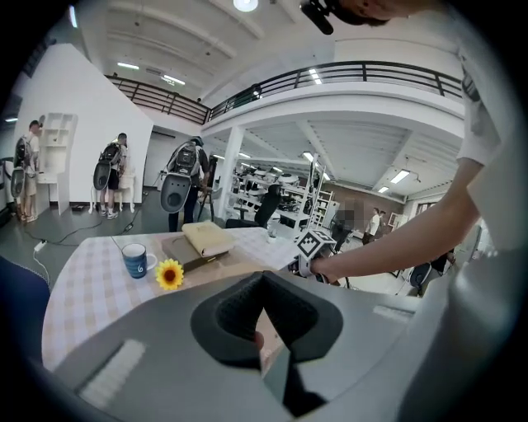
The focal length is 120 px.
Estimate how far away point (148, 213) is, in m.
2.261
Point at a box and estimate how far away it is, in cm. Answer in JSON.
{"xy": [207, 240], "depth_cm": 46.7}
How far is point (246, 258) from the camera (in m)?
0.580
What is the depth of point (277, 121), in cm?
209.3
